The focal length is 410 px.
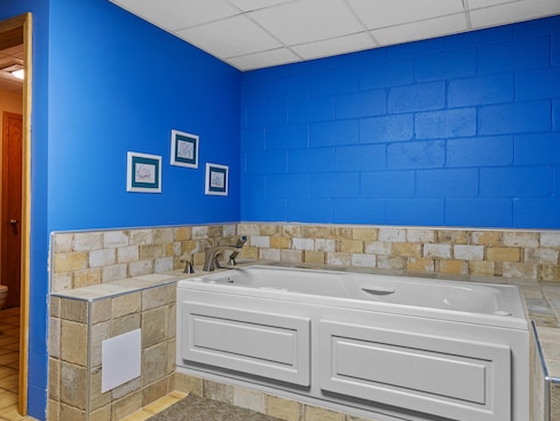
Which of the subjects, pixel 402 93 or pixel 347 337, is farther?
pixel 402 93

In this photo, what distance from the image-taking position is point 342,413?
206 centimetres

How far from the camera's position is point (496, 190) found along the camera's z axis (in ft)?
9.35

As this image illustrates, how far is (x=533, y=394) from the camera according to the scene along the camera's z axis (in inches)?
61.2

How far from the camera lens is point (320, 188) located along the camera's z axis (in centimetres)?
344

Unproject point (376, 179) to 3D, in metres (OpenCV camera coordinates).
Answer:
(0.74, -0.24, 3.22)

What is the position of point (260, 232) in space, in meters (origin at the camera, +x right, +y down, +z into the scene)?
(-0.18, 0.19, 3.66)

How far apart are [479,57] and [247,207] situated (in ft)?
7.00

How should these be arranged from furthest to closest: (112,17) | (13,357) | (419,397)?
(13,357) > (112,17) > (419,397)

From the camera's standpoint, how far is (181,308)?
247 cm

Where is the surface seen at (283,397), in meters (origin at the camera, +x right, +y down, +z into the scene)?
(0.02, 0.98, 2.20)

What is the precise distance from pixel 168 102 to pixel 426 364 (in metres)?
2.27

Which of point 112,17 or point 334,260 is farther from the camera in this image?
point 334,260

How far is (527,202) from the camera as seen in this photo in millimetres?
2771

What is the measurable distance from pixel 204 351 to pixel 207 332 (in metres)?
0.11

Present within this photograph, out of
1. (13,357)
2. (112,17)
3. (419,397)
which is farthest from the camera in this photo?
(13,357)

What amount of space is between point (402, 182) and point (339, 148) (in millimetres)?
570

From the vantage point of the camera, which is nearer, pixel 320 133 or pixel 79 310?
pixel 79 310

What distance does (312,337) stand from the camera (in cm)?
213

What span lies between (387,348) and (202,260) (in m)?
1.65

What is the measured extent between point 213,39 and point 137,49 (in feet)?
2.06

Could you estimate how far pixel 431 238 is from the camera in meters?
3.00

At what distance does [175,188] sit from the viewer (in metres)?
2.95
